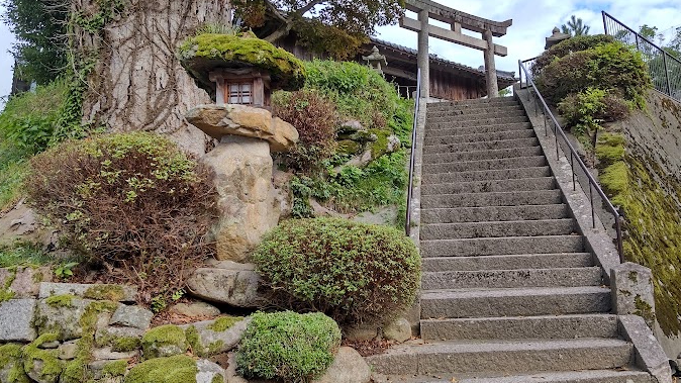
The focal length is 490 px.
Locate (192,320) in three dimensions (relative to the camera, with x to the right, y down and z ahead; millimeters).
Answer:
(-1194, 1046, 4001)

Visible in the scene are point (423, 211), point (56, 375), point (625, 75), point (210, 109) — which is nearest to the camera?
point (56, 375)

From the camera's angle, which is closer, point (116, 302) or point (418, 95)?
point (116, 302)

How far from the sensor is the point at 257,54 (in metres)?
5.13

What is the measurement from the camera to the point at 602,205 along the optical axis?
6176 millimetres

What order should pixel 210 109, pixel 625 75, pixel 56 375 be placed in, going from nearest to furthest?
pixel 56 375, pixel 210 109, pixel 625 75

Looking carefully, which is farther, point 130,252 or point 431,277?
point 431,277

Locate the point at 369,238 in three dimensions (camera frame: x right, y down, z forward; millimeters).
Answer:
(244, 399, 4103)

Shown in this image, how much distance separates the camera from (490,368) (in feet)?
13.5

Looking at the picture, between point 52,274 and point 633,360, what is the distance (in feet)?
15.7

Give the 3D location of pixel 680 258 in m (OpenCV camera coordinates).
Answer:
(4.69, 0.92, 6.58)

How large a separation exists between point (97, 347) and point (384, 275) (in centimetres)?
217

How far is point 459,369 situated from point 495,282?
145cm

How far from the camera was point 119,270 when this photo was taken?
4.04 meters

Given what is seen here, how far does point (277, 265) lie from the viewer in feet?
13.3

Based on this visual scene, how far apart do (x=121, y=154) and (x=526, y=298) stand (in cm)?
398

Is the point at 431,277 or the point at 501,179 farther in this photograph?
the point at 501,179

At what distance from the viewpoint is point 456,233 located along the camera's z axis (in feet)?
20.7

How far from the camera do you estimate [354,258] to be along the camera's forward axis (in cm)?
399

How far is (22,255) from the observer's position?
4.61 m

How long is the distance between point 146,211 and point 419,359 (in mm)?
2634

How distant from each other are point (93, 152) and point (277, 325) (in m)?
2.21

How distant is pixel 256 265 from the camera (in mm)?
4376
